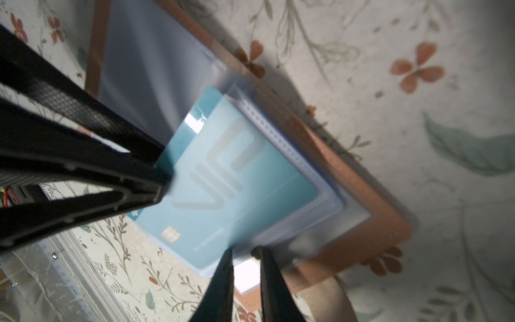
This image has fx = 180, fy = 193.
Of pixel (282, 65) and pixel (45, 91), pixel (45, 91) is higher.
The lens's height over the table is 7.5 cm.
